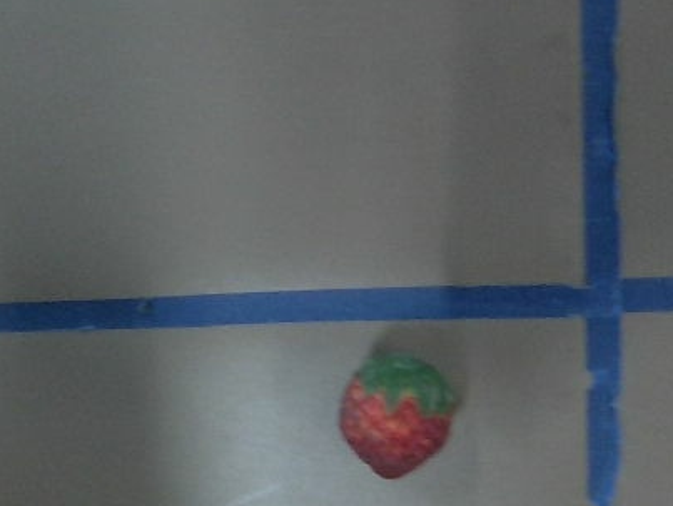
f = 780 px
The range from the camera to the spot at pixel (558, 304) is 224 mm.
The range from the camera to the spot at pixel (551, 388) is 227 mm.
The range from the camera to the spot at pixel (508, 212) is 224 mm.
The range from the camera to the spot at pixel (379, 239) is 230 mm.
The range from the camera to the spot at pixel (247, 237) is 236 mm.
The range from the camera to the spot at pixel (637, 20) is 215 mm.
